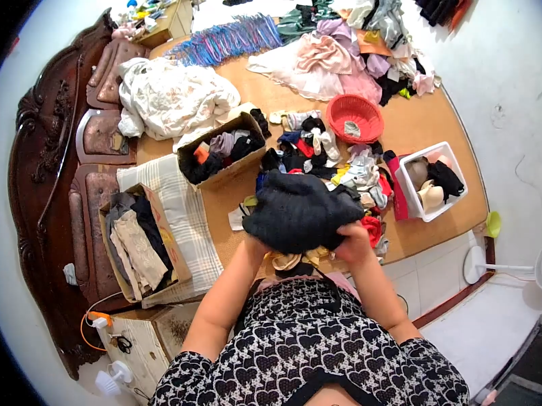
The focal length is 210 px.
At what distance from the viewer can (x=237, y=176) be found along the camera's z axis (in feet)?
2.774

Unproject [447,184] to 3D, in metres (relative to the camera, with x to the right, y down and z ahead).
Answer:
(0.747, -0.076, 0.651)

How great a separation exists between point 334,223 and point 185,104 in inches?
37.13

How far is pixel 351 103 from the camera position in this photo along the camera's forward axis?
917 mm

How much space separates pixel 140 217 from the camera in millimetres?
685

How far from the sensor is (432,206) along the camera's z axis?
2.250 ft

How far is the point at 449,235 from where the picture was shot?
2.707 ft

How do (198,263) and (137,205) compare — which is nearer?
(137,205)

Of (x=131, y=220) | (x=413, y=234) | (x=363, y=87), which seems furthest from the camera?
(x=363, y=87)

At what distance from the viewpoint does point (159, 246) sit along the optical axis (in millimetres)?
686

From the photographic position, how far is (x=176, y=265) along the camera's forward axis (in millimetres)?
678

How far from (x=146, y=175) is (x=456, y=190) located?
4.692 feet

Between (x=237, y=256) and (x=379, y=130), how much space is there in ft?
2.870

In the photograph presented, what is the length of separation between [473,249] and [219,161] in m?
2.135

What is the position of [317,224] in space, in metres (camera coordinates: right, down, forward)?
(0.070, 0.033, 0.312)

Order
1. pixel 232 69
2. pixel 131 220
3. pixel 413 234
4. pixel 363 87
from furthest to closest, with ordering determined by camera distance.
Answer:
pixel 232 69 → pixel 363 87 → pixel 413 234 → pixel 131 220

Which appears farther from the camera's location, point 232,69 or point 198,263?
point 232,69

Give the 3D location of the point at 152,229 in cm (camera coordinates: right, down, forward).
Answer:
(-44.9, 9.9, 69.1)

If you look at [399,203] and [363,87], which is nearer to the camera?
[399,203]

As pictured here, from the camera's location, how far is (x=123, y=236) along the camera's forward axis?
24.76 inches

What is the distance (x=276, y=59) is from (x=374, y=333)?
4.269 ft

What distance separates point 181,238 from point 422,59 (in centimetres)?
184.8

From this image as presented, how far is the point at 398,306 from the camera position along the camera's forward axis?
1.071 feet
